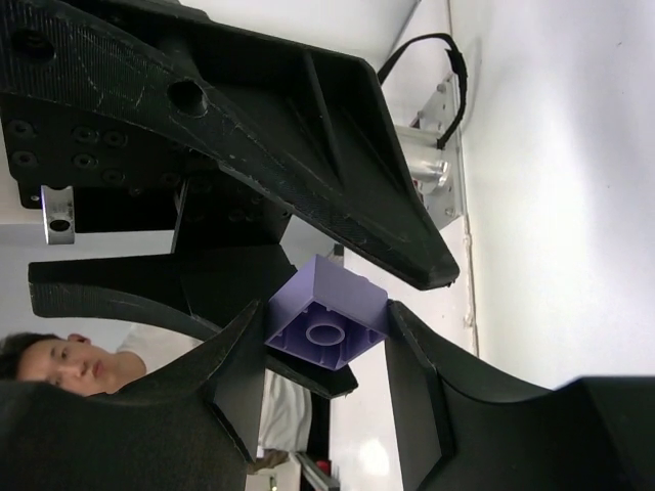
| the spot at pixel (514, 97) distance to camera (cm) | 40 |
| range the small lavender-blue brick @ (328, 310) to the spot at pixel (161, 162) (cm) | 8 |
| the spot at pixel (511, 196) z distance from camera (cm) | 39 |
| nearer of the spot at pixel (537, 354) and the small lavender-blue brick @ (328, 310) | small lavender-blue brick @ (328, 310) |
